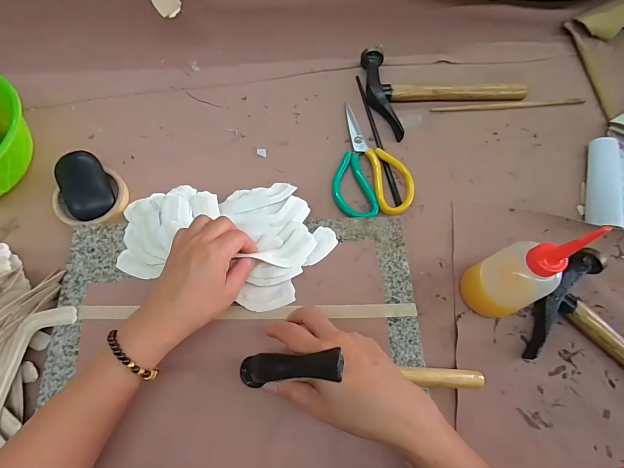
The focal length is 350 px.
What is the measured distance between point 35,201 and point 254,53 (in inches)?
14.96

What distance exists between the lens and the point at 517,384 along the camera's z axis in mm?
381

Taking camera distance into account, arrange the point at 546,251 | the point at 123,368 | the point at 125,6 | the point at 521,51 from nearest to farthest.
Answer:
the point at 123,368, the point at 546,251, the point at 125,6, the point at 521,51

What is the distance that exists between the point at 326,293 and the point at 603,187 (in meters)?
0.395

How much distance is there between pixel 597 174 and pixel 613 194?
0.118 feet

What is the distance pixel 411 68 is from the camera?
1.900 ft

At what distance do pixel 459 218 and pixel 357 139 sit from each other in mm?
173

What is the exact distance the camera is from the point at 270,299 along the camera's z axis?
1.246 feet

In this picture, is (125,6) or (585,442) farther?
(125,6)

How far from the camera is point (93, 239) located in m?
0.403

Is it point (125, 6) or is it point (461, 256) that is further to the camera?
point (125, 6)

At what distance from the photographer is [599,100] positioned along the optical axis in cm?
56.2

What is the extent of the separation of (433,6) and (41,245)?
2.067 feet

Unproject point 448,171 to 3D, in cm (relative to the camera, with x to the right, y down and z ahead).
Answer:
(18.8, -8.5, 50.1)

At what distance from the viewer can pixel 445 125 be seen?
0.531 m

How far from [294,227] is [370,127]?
8.34 inches

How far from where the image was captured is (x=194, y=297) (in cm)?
29.8

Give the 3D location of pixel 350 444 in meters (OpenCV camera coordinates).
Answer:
(0.037, 0.204, 0.328)

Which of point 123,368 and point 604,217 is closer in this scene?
point 123,368

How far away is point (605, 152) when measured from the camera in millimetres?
502

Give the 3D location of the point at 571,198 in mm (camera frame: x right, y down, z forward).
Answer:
(347, -46, 492)

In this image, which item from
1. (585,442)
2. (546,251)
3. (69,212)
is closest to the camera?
(546,251)

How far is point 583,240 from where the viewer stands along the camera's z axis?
29.1cm
